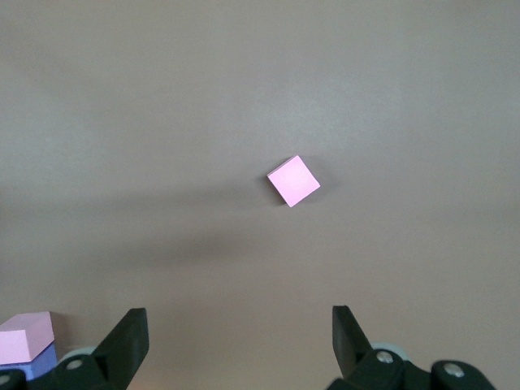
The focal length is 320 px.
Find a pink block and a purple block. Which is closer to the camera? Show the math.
Pink block: at (293, 179), depth ≈ 50.2 cm
Purple block: at (45, 361), depth ≈ 56.6 cm
Comparison: 50.2 < 56.6
Answer: pink block
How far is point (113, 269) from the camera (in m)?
0.583
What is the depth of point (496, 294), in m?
0.594
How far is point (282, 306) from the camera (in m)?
0.594
